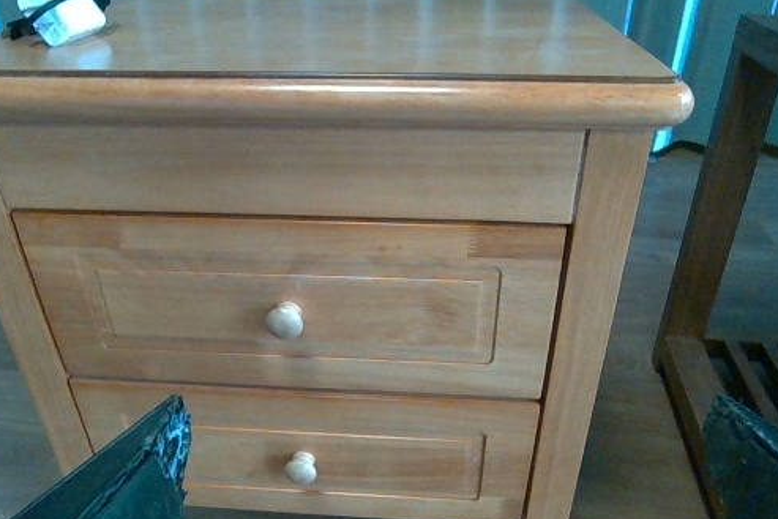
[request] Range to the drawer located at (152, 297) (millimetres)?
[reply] 444 millimetres, roughly.
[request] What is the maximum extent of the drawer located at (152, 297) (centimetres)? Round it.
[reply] 36 centimetres end to end.
